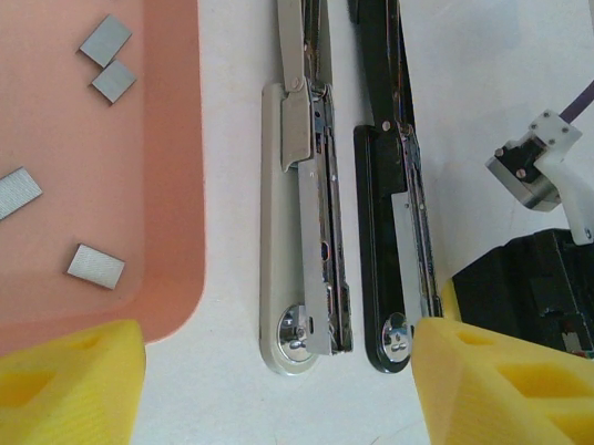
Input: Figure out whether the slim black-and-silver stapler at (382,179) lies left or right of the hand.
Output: right
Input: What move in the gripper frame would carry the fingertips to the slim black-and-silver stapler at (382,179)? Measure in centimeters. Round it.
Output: right 7 cm; down 5 cm; forward 18 cm
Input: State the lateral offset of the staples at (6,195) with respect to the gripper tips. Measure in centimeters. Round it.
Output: left 10 cm
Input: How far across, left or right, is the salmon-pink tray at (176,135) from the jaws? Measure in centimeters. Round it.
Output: left 4 cm
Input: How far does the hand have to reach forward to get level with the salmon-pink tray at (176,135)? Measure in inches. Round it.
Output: 4 in
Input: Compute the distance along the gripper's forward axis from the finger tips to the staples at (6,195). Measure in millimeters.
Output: 67 mm
